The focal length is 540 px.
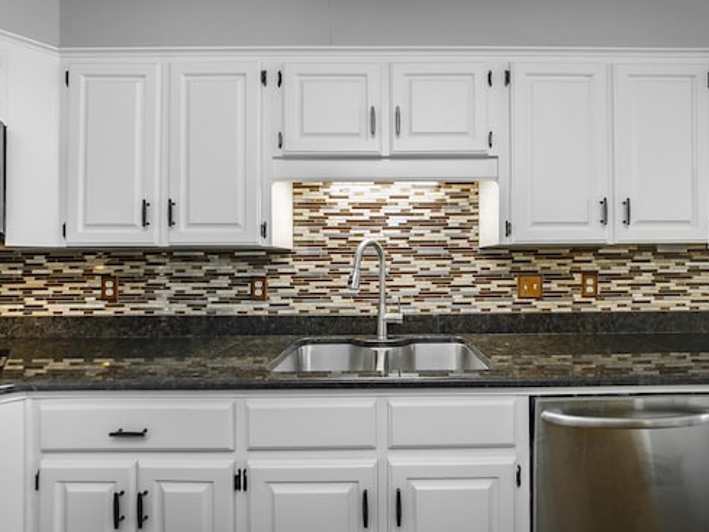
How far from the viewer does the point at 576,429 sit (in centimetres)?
159

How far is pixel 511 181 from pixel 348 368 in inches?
39.1

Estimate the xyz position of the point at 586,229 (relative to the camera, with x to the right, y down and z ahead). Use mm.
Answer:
(897, -140, 2062)

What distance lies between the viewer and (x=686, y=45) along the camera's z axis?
2077 millimetres

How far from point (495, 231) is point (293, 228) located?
86cm

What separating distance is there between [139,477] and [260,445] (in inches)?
14.3

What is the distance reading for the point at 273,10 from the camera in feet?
7.00

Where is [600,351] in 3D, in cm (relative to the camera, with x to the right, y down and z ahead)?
(91, 32, 198)

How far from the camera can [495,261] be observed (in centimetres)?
238

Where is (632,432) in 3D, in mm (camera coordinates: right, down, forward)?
(822, 492, 1581)

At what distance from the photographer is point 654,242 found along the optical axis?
2.07m

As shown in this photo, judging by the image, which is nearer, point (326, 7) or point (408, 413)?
point (408, 413)

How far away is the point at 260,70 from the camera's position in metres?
2.09

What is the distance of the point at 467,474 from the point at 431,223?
3.66 ft

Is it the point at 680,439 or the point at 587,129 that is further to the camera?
the point at 587,129

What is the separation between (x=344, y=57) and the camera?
2089 mm

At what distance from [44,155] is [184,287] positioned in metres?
0.74

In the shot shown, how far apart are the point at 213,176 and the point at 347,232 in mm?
617

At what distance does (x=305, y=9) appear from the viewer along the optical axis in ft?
7.00

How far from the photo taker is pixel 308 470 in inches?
63.3
